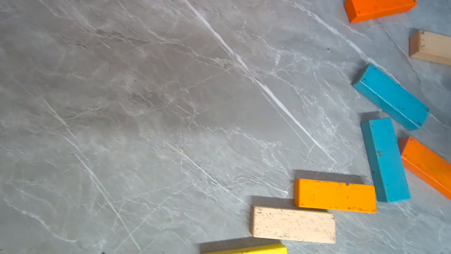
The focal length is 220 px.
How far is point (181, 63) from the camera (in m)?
0.263
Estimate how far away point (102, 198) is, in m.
0.233
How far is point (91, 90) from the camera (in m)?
0.249
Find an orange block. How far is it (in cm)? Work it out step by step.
Pixel: (437, 173)
Opposite edges: (425, 181), (441, 157)
Span in pixels = sqrt((441 - 425)^2 + (181 - 157)^2) = 29 px
Real span ≈ 3.2 cm
Depth = focal length * real span / span in pixels = 220 * 3.2 / 29 = 24.3 cm
